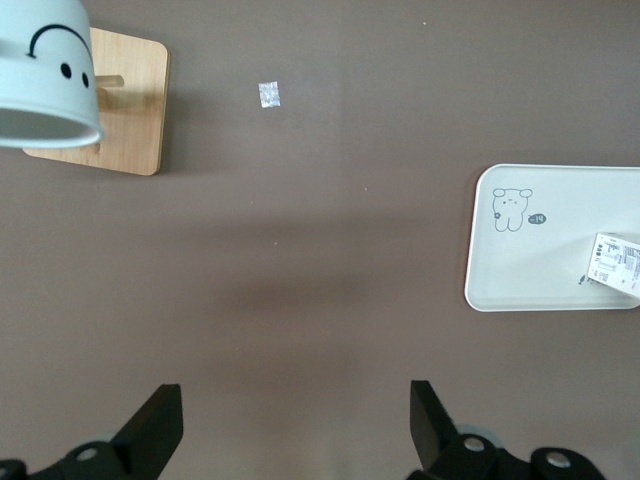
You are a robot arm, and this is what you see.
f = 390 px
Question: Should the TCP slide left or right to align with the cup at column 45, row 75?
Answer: left

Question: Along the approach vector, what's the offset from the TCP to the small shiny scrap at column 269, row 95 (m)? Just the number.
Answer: 0.345

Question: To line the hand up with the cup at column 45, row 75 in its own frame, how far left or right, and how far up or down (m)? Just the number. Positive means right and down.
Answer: [-0.146, -0.152]

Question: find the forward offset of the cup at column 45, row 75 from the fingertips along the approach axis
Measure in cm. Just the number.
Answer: 6.5

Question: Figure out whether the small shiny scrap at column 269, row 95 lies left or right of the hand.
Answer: left

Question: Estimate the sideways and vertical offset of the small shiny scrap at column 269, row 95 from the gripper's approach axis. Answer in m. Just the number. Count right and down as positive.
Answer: [-0.058, -0.221]

